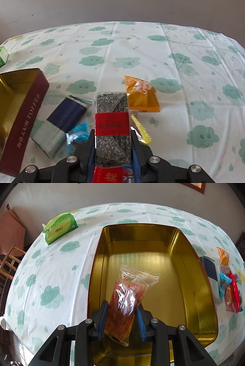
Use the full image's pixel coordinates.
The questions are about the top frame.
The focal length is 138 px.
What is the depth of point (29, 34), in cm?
59.0
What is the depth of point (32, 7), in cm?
103.4
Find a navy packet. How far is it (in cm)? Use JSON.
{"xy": [63, 121], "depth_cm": 22.7}
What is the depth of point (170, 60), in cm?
32.5
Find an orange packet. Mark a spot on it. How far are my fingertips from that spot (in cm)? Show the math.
Where the fingertips would meet: pixel (113, 134), depth: about 12.9 cm
Orange packet: pixel (141, 96), depth: about 23.6 cm
Ahead = object depth - fingertip depth = 23.6 - 12.9 = 10.7 cm
Right of the fingertips: about 4.9 cm
Down from the fingertips: about -3.7 cm
Distance = sqrt(ahead^2 + right^2 + down^2) = sqrt(10.7^2 + 4.9^2 + (-3.7)^2) = 12.3 cm
